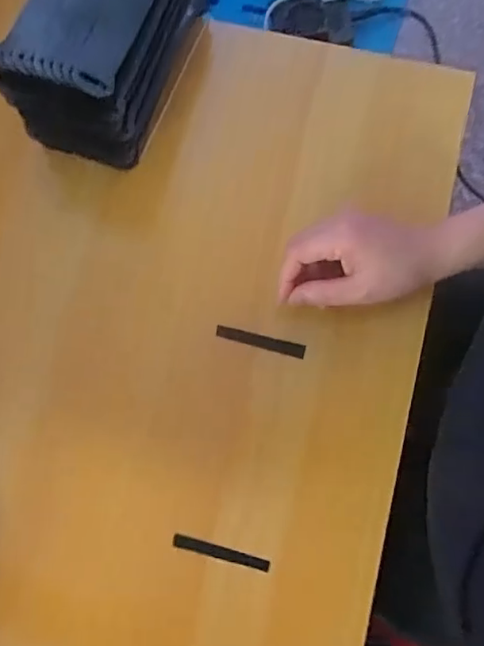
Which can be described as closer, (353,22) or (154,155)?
(154,155)

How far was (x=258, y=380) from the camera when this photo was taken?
0.440m

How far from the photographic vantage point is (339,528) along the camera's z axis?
0.398 meters

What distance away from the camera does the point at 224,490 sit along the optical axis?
0.419 m

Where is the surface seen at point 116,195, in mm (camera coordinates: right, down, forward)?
(-112, -112, 496)

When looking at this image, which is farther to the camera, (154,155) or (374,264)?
(154,155)

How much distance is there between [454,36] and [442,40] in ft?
0.120

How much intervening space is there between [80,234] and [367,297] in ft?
0.841

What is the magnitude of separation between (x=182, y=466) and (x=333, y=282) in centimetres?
18.4

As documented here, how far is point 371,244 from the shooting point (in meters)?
0.408

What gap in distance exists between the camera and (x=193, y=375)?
44.4 cm

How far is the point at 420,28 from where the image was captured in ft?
2.242

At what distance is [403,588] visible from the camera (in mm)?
402

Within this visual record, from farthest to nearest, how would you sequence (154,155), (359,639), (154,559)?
(154,155), (154,559), (359,639)

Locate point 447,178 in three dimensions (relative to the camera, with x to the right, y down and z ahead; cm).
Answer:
(18.8, -13.2, 52.0)

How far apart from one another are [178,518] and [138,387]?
10.8 centimetres

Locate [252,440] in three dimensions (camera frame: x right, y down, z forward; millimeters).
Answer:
(8, 93, 429)

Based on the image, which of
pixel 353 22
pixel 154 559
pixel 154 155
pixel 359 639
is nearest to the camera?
pixel 359 639

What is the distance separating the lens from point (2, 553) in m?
0.390

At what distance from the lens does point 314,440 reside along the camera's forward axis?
1.394 feet

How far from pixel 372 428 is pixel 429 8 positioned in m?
1.338

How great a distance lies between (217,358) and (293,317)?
71 millimetres

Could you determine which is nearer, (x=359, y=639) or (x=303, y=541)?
(x=359, y=639)
